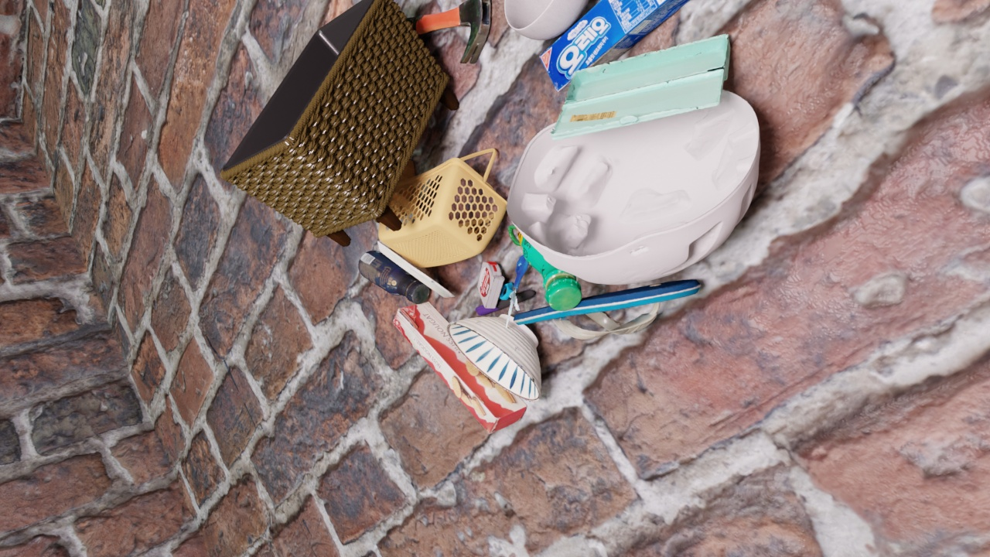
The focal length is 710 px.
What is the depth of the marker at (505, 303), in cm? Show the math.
Edges: (475, 312), (536, 292)
True size across the line of sight ≈ 10.0 cm
Apparent size = √((536 - 475)² + (312 - 292)²) = 64 px
Distance from the camera = focal length · true size / apparent size = 710 · 10.0 / 64 = 110.9 cm
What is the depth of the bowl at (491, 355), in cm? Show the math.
Edges: (449, 325), (541, 387)
True size across the line of sight ≈ 16.9 cm
Apparent size = √((541 - 449)² + (387 - 325)²) = 111 px
Distance from the camera = focal length · true size / apparent size = 710 · 16.9 / 111 = 108.1 cm
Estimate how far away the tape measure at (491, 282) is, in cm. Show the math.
Edges: (496, 262), (485, 308)
True size across the line of sight ≈ 7.4 cm
Apparent size = √((496 - 485)² + (308 - 262)²) = 47 px
Distance from the camera = focal length · true size / apparent size = 710 · 7.4 / 47 = 111.8 cm
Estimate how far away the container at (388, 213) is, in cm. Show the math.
Edges: (414, 161), (380, 223)
True size across the line of sight ≈ 12.2 cm
Apparent size = √((414 - 380)² + (223 - 161)²) = 71 px
Distance from the camera = focal length · true size / apparent size = 710 · 12.2 / 71 = 122.0 cm
